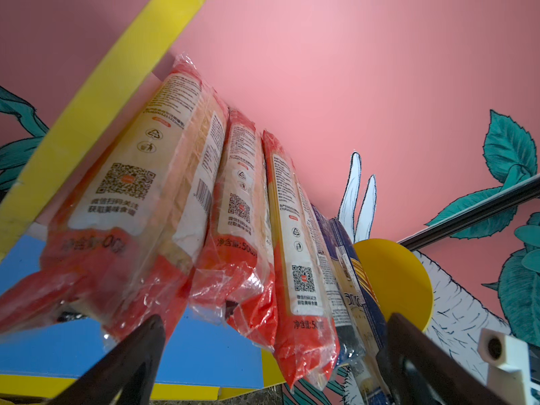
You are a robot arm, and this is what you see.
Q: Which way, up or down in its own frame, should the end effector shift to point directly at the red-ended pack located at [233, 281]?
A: down
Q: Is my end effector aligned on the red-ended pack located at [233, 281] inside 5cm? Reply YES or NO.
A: YES
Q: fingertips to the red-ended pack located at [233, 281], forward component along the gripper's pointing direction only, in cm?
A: 4.3
